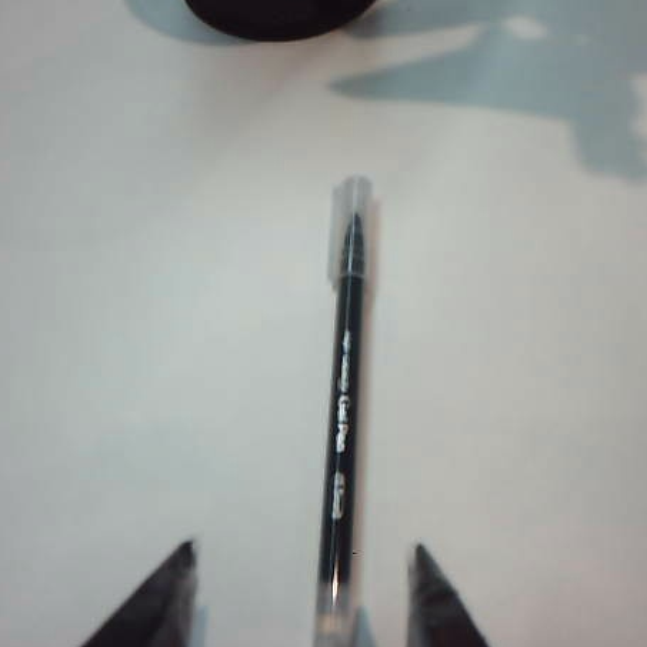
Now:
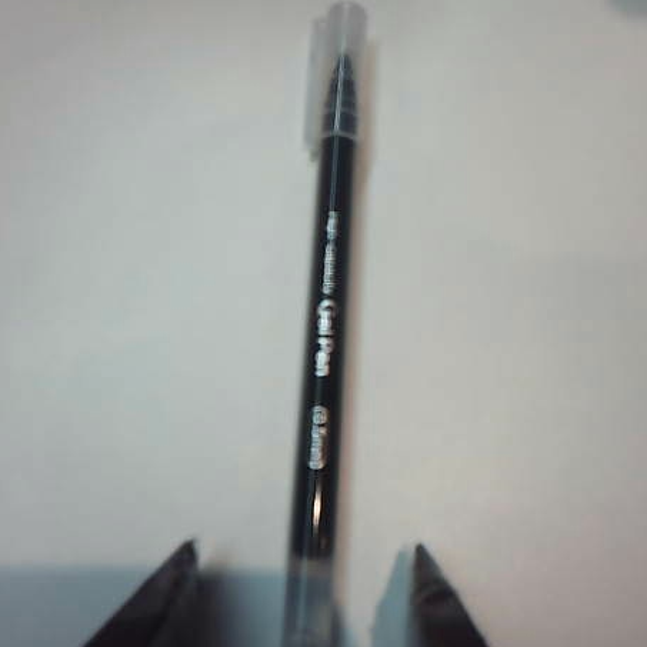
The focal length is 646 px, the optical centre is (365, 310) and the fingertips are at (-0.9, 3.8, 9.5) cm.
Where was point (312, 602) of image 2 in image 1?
[335, 615]
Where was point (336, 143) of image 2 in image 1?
[349, 281]
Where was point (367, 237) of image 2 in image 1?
[374, 349]
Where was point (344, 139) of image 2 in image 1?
[355, 277]
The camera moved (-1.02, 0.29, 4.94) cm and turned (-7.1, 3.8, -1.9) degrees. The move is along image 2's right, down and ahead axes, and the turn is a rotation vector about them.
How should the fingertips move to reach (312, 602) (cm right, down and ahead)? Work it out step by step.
Match in image 1: (335, 615)
Lens distortion: small
Without the rotation = (335, 615) rotated by (7.1, -3.8, 1.9) degrees = (286, 522)
Parallax in y = 522 - 602 = -80 px
Pixels from centre = 522 - 310 = 212 px
Depth = (focal length · move down - pixels from centre · move ahead) / parallax = (646 · 0.29 - 212 · 4.94) / (-80) = (187.34 - 1047.28) / (-80) = -859.94 / (-80) = 10.7 cm
Right of the camera = (x - centre x) · depth / focal length = (312 - 365) · 10.7 / 646 = -0.9 cm
Down from the camera = (y - centre y) · depth / focal length = (602 - 310) · 10.7 / 646 = 4.8 cm
From the fingertips = (right, down, depth) - fingertips = (-0.9, 4.8, 10.7) - (-0.9, 3.8, 9.5) = (0.0, 1.0, 1.2) cm
Between the fingers? maybe
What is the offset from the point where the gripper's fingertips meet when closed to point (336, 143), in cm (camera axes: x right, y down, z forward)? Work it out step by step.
Match in image 1: (349, 281)
Lens distortion: small
Without the rotation = (349, 281) rotated by (7.1, -3.8, 1.9) degrees = (308, 198)
Parallax in y = 198 - 143 = 55 px
Pixels from centre = 198 - 310 = -112 px
Depth = (focal length · move down - pixels from centre · move ahead) / parallax = (646 · 0.29 - (-112) · 4.94) / 55 = (187.34 - (-553.28)) / 55 = 740.62 / 55 = 13.5 cm
Right of the camera = (x - centre x) · depth / focal length = (336 - 365) · 13.5 / 646 = -0.6 cm
Down from the camera = (y - centre y) · depth / focal length = (143 - 310) · 13.5 / 646 = -3.5 cm
From the fingertips = (right, down, depth) - fingertips = (-0.6, -3.5, 13.5) - (-0.9, 3.8, 9.5) = (0.3, -7.3, 4.0) cm
Between the fingers? no
